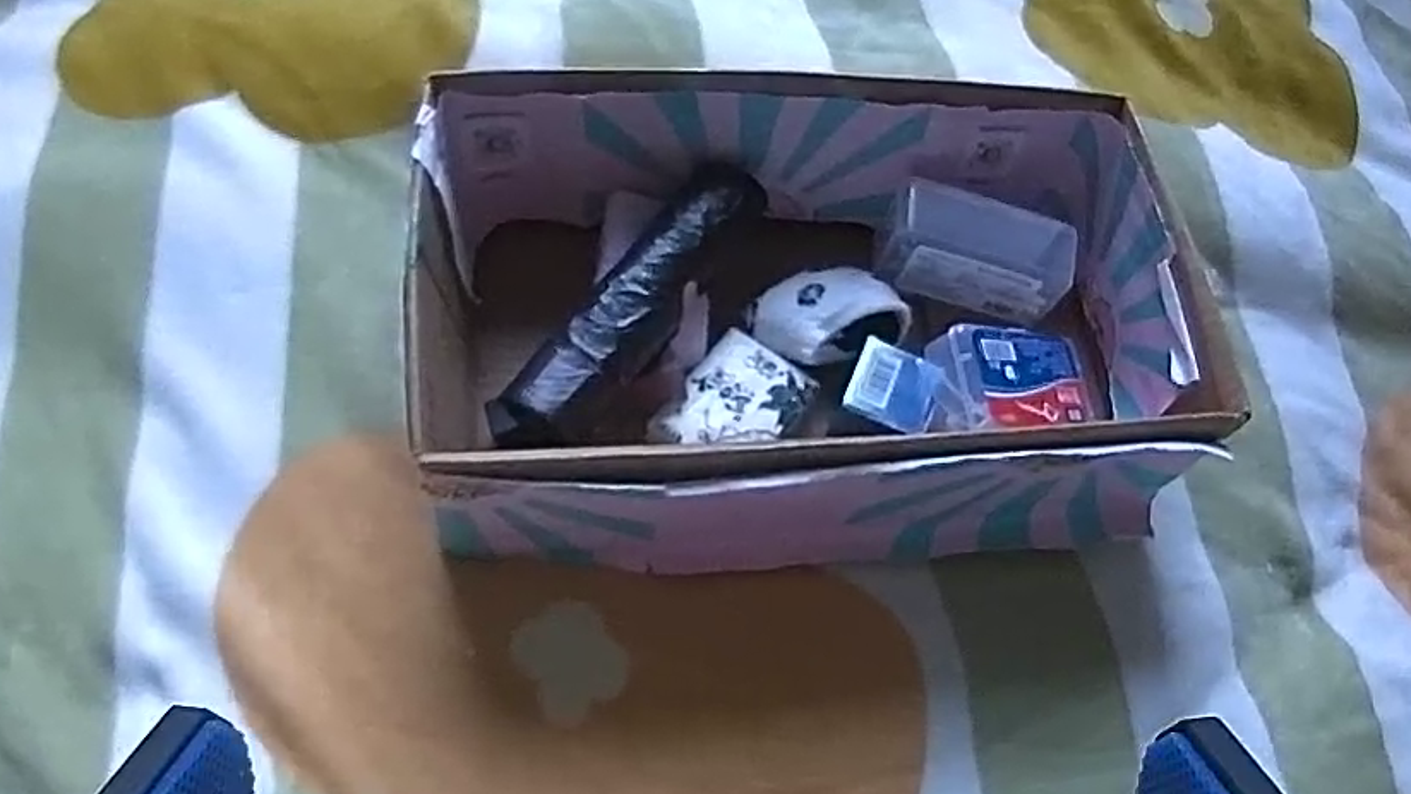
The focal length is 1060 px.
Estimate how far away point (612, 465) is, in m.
0.350
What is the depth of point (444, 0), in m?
0.528
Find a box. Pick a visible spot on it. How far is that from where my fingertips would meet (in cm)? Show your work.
Where the fingertips would meet: at (697, 700), depth ≈ 13.1 cm
Box: at (522, 158), depth ≈ 44.9 cm
Forward = object depth - fingertip depth = 44.9 - 13.1 = 31.8 cm
Right of the fingertips ≈ -7.7 cm
Down from the fingertips ≈ -15.1 cm
Total distance = √(forward² + right² + down²) = √(31.8² + (-7.7)² + (-15.1)²) = 36.0 cm
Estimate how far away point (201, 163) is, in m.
0.463
